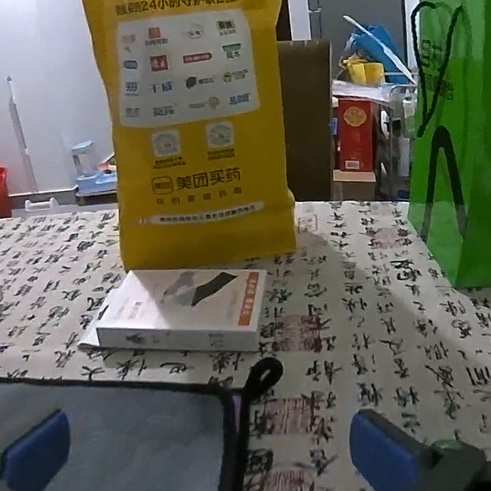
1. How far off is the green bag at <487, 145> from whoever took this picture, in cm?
About 35.4 centimeters from the camera.
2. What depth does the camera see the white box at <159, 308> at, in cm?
41.4 centimeters.
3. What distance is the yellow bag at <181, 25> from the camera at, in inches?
It's about 14.2 inches away.
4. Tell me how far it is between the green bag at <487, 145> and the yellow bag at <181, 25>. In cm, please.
About 26.4 centimeters, straight-line.
